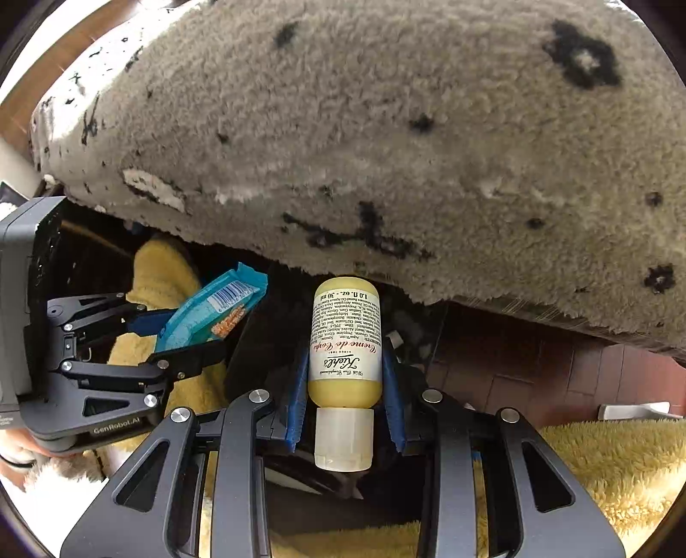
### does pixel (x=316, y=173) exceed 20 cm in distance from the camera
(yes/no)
No.

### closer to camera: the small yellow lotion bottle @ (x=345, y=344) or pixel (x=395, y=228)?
The small yellow lotion bottle @ (x=345, y=344).

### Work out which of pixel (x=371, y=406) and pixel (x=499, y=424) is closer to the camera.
Pixel (x=499, y=424).

